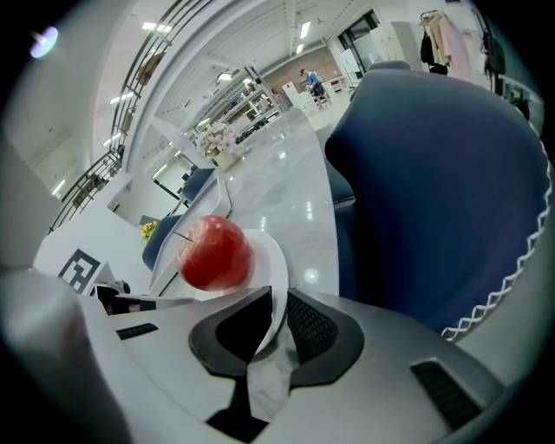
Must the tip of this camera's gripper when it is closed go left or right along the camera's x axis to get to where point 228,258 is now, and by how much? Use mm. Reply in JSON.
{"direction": "left", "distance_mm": 42}

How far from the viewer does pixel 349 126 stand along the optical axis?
0.670 feet

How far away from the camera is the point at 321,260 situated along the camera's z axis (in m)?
0.117

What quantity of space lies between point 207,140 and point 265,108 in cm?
240.2

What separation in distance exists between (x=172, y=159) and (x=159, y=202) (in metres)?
2.280

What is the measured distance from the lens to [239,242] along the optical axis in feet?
0.448

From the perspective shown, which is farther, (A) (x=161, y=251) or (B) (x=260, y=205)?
(A) (x=161, y=251)

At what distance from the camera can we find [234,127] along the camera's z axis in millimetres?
2099

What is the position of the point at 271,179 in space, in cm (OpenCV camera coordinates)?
(-1.2, -8.8, 24.9)

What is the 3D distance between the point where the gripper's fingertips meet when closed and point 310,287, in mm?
36

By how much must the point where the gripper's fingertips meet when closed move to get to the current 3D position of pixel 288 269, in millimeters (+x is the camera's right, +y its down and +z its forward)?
(18, -7, 23)

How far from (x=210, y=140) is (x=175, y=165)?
268.29 inches

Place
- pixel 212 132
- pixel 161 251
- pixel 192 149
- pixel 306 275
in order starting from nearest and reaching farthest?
pixel 306 275 < pixel 161 251 < pixel 212 132 < pixel 192 149

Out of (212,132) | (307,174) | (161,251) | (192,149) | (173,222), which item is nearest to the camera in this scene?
(307,174)

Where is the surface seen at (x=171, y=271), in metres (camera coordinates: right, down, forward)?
(-0.265, 0.118, 0.261)

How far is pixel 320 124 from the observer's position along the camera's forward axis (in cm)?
258.3

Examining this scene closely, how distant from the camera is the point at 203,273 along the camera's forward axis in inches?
4.48

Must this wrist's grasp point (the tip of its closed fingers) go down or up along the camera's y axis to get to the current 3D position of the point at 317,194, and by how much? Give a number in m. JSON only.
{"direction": "up", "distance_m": 0.092}

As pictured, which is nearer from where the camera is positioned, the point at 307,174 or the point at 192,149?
the point at 307,174

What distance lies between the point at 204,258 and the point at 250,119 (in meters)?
2.860

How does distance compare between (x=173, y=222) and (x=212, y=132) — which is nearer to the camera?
(x=212, y=132)

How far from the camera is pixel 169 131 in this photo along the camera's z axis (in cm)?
195.1

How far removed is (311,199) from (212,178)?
2.245ft

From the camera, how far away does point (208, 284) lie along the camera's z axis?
0.394 ft

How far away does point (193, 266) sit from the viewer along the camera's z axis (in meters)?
0.112

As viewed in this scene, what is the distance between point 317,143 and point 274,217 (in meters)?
0.186

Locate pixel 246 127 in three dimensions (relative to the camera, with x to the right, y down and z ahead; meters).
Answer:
(-0.603, -1.859, 2.140)
